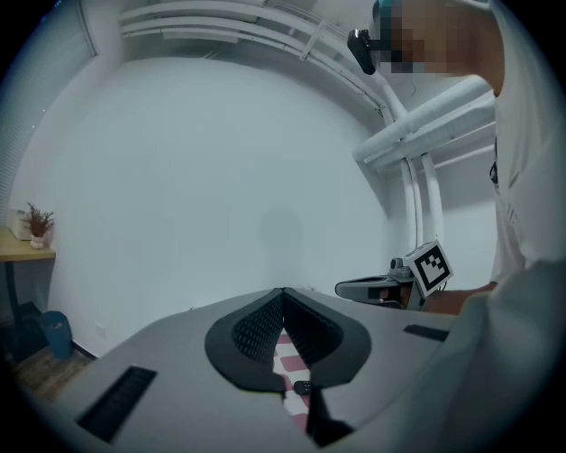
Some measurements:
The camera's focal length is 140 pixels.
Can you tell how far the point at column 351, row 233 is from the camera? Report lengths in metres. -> 0.947
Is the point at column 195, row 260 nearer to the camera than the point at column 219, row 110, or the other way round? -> point at column 195, row 260
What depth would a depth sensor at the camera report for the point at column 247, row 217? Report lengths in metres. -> 0.680
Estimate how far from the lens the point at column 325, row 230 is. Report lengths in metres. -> 0.854
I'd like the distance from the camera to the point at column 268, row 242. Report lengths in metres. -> 0.707
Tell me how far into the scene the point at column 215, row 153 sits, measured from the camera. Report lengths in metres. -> 0.642
